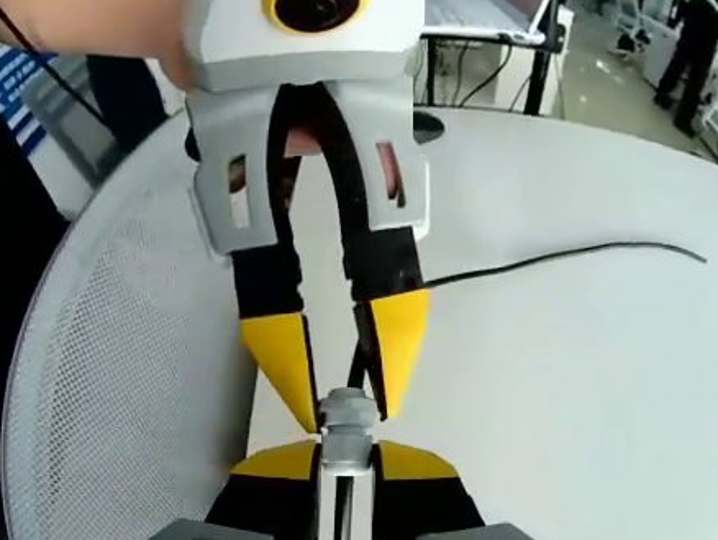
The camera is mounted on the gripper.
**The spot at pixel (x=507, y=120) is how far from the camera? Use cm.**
48.1

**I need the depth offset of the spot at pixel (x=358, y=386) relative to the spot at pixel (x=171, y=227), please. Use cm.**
-13.7

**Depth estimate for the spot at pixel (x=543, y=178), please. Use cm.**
40.3

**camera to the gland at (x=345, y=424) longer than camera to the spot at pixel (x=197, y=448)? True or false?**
false

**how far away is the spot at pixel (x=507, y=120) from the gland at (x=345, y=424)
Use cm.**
52.9

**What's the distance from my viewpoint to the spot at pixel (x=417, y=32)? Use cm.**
9.2

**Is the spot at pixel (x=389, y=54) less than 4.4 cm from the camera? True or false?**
false

